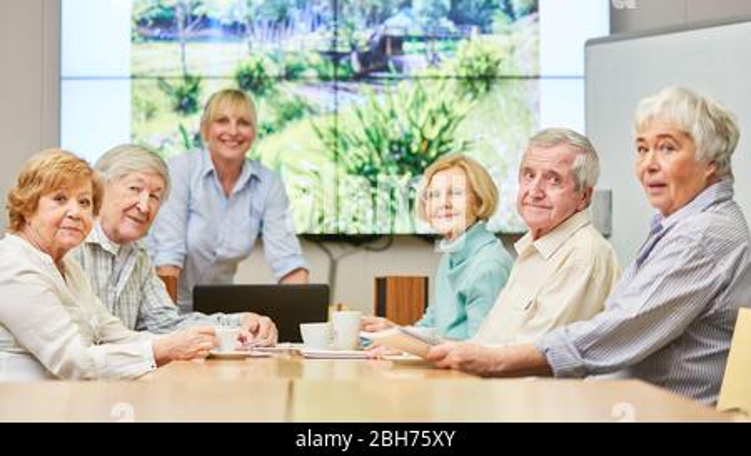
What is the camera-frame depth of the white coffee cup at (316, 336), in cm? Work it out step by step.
Edges: (300, 336), (332, 336)
Physical size across the line of sight ~ 6.9 cm
Size in the image = 332 - 300 = 32 px
Focal length ~ 1320 px
Depth = focal length * physical size / size in the image = 1320 * 6.9 / 32 = 284.6 cm
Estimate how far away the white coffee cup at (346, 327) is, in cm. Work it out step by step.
Edges: (347, 310), (347, 350)
Physical size across the line of sight ~ 8.8 cm
Size in the image = 350 - 310 = 40 px
Depth = focal length * physical size / size in the image = 1320 * 8.8 / 40 = 290.4 cm
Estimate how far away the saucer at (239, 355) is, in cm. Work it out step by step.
Edges: (208, 354), (271, 354)
Physical size across the line of sight ~ 13.5 cm
Size in the image = 271 - 208 = 63 px
Depth = focal length * physical size / size in the image = 1320 * 13.5 / 63 = 282.9 cm
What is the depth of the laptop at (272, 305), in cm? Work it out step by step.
Edges: (193, 309), (329, 307)
Physical size across the line of sight ~ 36.6 cm
Size in the image = sqrt((329 - 193)**2 + (309 - 307)**2) = 136 px
Depth = focal length * physical size / size in the image = 1320 * 36.6 / 136 = 355.2 cm
